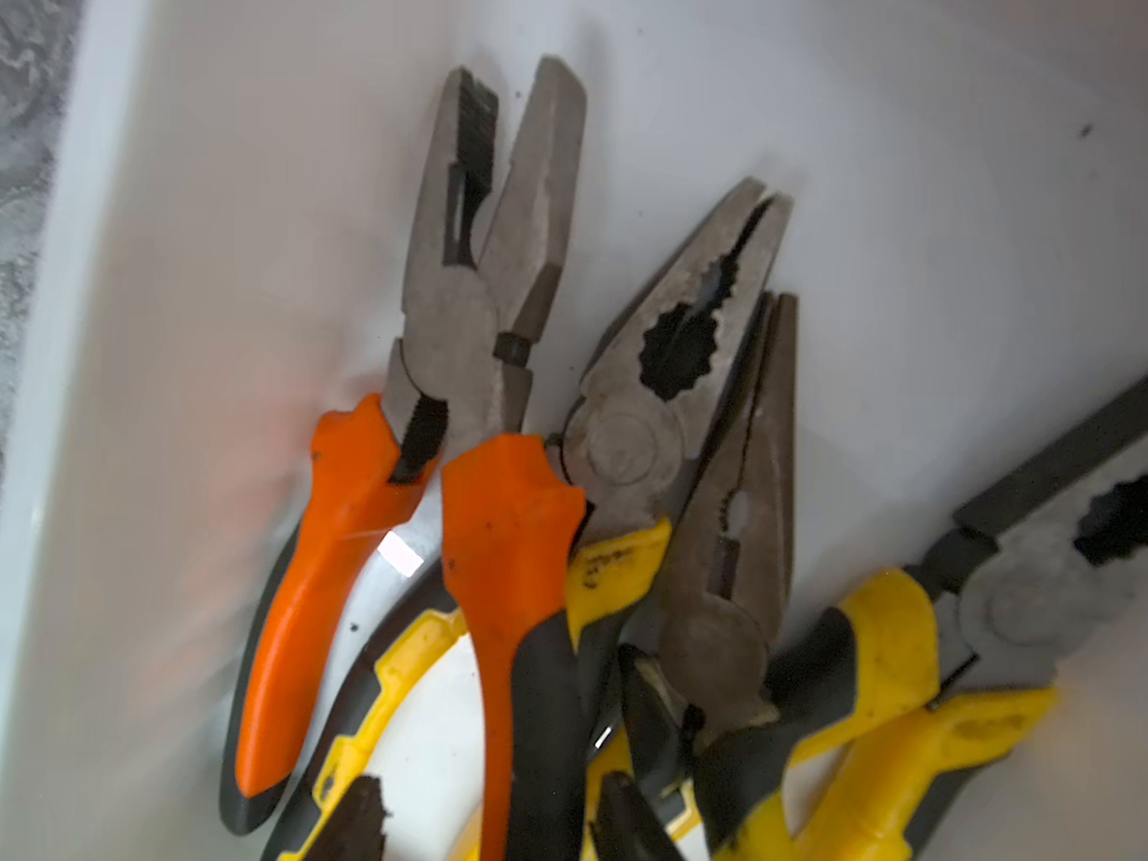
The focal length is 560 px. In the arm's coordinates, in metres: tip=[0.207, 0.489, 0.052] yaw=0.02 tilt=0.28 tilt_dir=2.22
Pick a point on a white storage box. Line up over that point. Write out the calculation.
White storage box: pixel (1052, 168)
Spot straight below the gripper: (502, 809)
Error right in the image ~ 0.083 m
Error up in the image ~ 0.098 m
Image right, in the arm's axes = (cos(yaw), sin(yaw)) = (cos(0.02), sin(0.02)) = (1.000, 0.020)
Image up, in the arm's axes = (-sin(yaw), cos(yaw)) = (-0.020, 1.000)
Move = error right * image right + error up * image up = 0.083 * (1.000, 0.020) + 0.098 * (-0.020, 1.000) = (0.081, 0.100) m
New position = tip + move = (0.207, 0.489) + (0.081, 0.100) = (0.288, 0.589) m
Length of the move = sqrt(0.081**2 + 0.100**2) = 0.129 m
Lined up before the move (within 0.02 m)? 0.129 >= 0.02, so no
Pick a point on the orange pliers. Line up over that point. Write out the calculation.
Orange pliers: pixel (474, 303)
Spot straight below the gripper: (502, 809)
Error right in the image ~ -0.007 m
Error up in the image ~ 0.078 m
Image right, in the arm's axes = (cos(yaw), sin(yaw)) = (cos(0.02), sin(0.02)) = (1.000, 0.020)
Image up, in the arm's axes = (-sin(yaw), cos(yaw)) = (-0.020, 1.000)
Move = error right * image right + error up * image up = -0.007 * (1.000, 0.020) + 0.078 * (-0.020, 1.000) = (-0.009, 0.078) m
New position = tip + move = (0.207, 0.489) + (-0.009, 0.078) = (0.198, 0.567) m
Length of the move = sqrt((-0.009)**2 + 0.078**2) = 0.079 m
Lined up before the move (within 0.02 m)? 0.079 >= 0.02, so no
